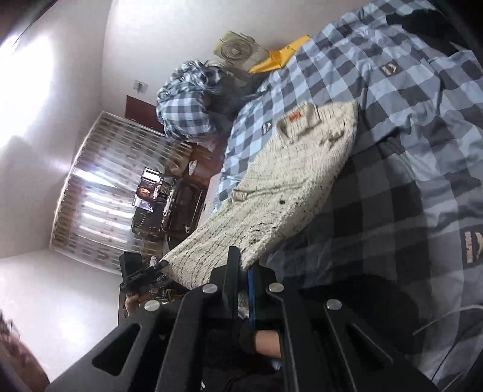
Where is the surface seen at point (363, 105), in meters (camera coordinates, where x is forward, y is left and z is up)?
(0.292, -0.263, 0.217)

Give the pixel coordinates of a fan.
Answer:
(237, 48)

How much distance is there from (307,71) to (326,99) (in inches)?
8.70

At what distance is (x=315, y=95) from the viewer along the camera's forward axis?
43.5 centimetres

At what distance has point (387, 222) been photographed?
0.218 meters

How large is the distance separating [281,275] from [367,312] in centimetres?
19.2

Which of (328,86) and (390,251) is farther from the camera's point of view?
(328,86)

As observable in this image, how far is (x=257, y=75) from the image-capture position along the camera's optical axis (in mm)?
854

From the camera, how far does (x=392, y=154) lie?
0.228 meters

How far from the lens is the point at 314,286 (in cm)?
28.5

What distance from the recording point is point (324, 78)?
1.373ft

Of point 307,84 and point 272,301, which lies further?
point 307,84

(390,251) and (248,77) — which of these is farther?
(248,77)

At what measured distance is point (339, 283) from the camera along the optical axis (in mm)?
251

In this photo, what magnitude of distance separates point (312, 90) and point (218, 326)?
602 mm

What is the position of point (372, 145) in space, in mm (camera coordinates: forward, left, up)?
(263, -238, 109)

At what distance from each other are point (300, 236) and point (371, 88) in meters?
0.376

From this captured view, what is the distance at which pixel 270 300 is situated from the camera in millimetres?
74
